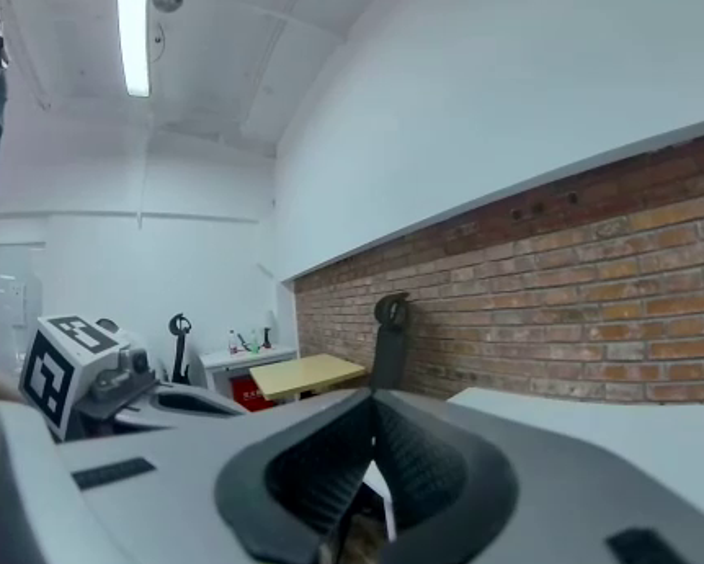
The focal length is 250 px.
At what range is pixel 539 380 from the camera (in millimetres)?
621

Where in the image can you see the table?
[636, 447]

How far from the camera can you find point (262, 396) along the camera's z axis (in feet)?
6.16

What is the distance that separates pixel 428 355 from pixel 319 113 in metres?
1.83

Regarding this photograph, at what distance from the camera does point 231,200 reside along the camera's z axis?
2.35 metres

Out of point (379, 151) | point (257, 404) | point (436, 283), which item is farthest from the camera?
point (257, 404)

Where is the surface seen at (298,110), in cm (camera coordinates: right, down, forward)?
(-56.1, -163.9, 209.7)

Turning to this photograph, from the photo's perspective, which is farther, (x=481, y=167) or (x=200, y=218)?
(x=200, y=218)

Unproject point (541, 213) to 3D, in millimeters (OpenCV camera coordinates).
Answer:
(581, -213, 615)

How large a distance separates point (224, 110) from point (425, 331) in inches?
104.01

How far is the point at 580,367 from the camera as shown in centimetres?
51.6

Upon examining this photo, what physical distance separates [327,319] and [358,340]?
0.43 meters

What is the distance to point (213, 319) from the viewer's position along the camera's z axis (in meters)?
2.11

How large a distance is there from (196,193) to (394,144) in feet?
6.76

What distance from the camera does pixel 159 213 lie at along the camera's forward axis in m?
1.95

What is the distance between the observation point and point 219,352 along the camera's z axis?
202.2 cm

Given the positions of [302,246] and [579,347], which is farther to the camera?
[302,246]

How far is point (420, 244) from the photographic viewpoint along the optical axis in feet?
3.49
